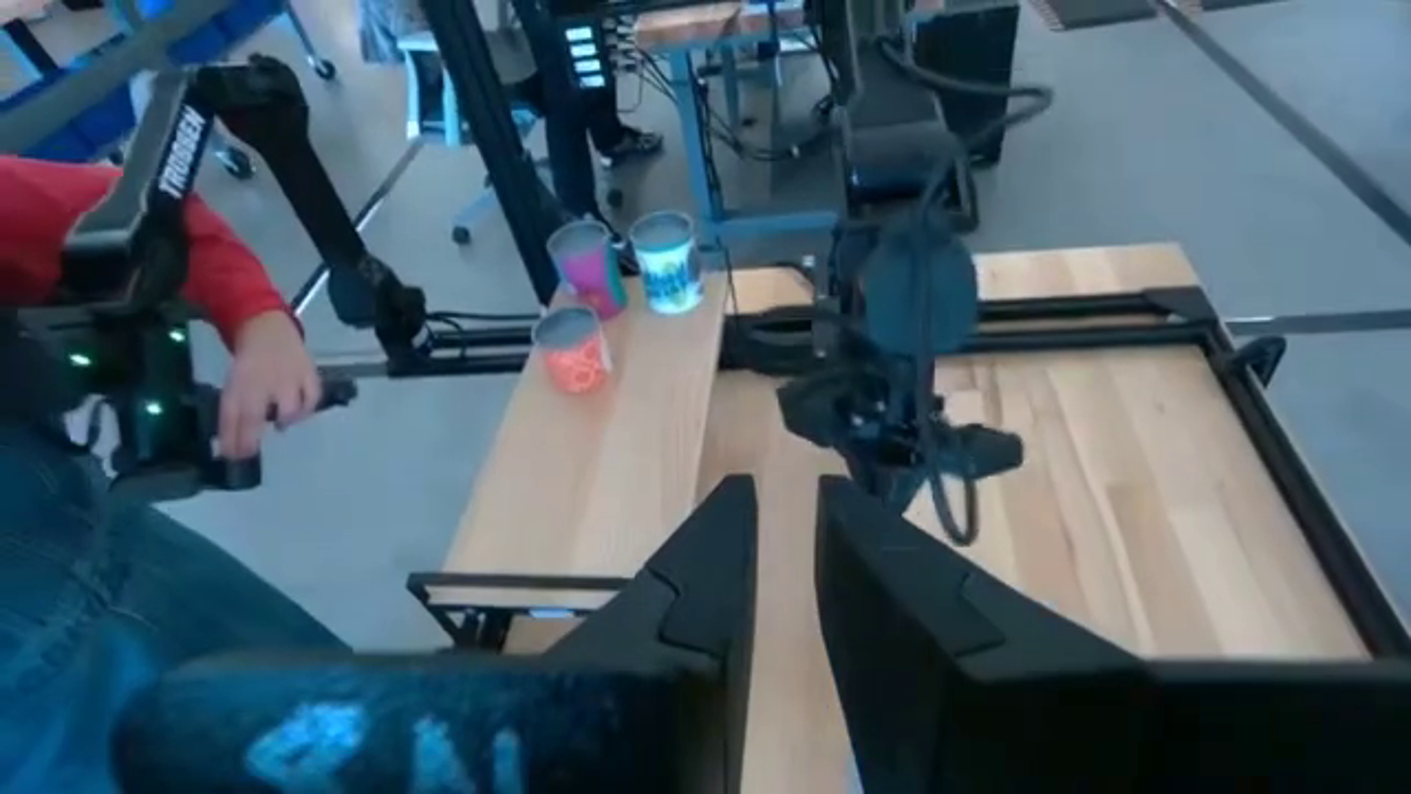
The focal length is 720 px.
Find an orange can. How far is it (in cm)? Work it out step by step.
Position in the image: (569, 340)
Edge pixels: (558, 310), (592, 389)
Span in pixels = sqrt((592 - 558)^2 + (389 - 310)^2) = 86 px
Real span: about 8.2 cm
Distance = focal length * real span / span in pixels = 720 * 8.2 / 86 = 68.7 cm
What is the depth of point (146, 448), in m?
0.509
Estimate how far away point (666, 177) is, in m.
2.841
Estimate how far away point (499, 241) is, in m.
2.939
